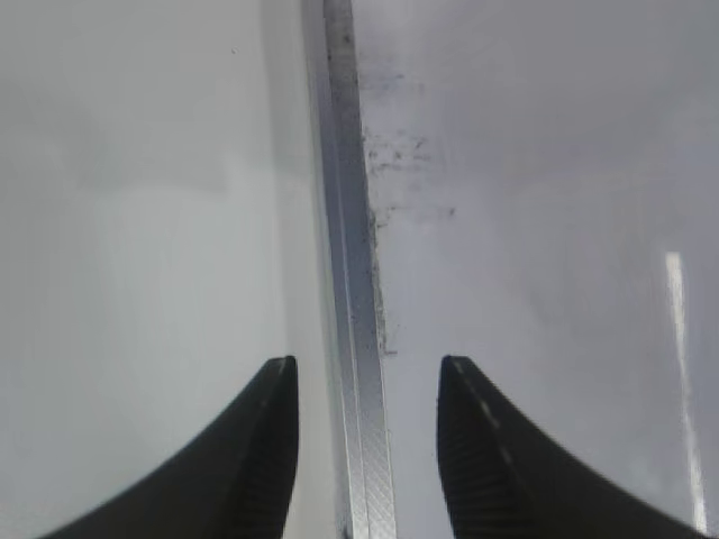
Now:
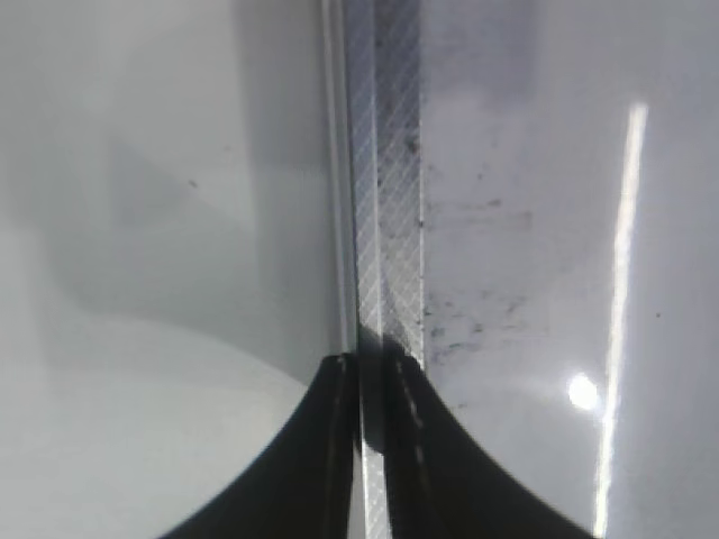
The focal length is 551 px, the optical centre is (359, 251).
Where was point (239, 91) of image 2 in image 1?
[262, 22]
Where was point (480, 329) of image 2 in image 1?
[400, 158]
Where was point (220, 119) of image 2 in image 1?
[253, 35]
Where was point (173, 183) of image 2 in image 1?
[228, 65]
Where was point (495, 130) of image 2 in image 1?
[396, 42]
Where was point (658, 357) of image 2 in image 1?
[528, 195]
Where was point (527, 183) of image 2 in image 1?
[418, 72]
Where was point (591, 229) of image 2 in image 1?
[463, 102]
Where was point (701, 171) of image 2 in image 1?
[528, 73]
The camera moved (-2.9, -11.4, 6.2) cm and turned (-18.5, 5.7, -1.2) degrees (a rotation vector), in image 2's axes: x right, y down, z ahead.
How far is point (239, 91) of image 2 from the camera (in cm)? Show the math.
Same point in image 1: (262, 22)
Lens distortion: small
With the camera's turn undone = (262, 22) rotated by (18.5, -5.7, 1.2) degrees = (183, -243)
Shift in y = -243 − 91 = -334 px
Pixels from centre = -243 − 251 = -494 px
Depth = (focal length × move down − pixels from centre × move ahead) / shift = (551 × (-11.4) − (-494) × 6.2) / (-334) = (-6281.4 − (-3062.8)) / (-334) = -3218.6 / (-334) = 9.6 cm
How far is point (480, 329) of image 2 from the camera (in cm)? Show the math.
Same point in image 1: (400, 158)
Lens distortion: small
With the camera's turn undone = (400, 158) rotated by (18.5, -5.7, 1.2) degrees = (350, -42)
Shift in y = -42 − 329 = -371 px
Pixels from centre = -42 − 251 = -293 px
Depth = (focal length × move down − pixels from centre × move ahead) / shift = (551 × (-11.4) − (-293) × 6.2) / (-371) = (-6281.4 − (-1816.6)) / (-371) = -4464.8 / (-371) = 12.0 cm
